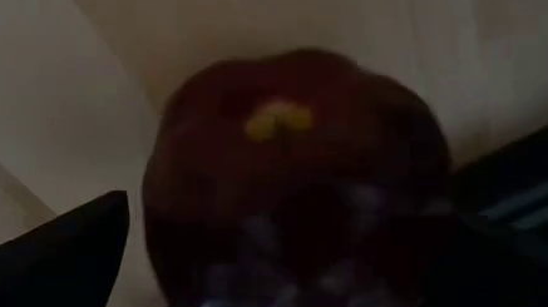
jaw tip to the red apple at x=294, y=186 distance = 3.5cm
